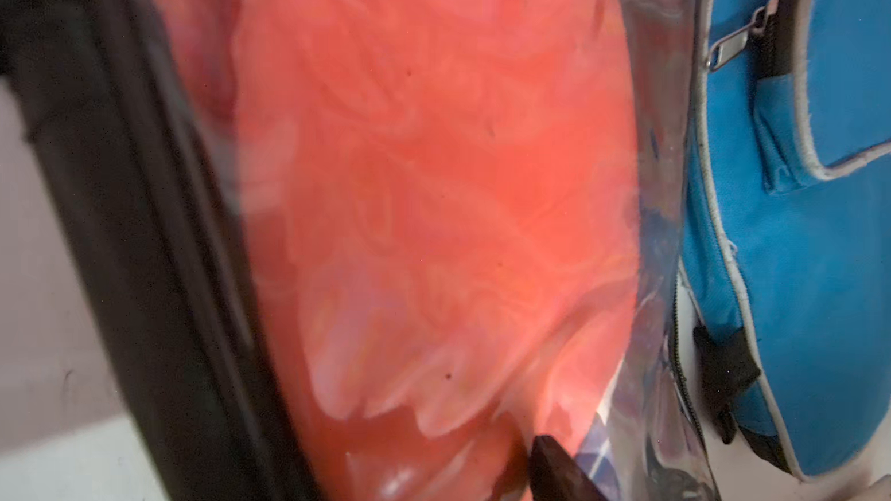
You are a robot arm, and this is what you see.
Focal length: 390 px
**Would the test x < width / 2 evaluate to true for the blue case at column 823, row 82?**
no

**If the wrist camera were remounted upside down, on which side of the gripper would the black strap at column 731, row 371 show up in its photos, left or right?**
left

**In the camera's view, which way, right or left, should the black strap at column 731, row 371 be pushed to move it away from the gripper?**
right

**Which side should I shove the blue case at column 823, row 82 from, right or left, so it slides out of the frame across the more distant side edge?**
right

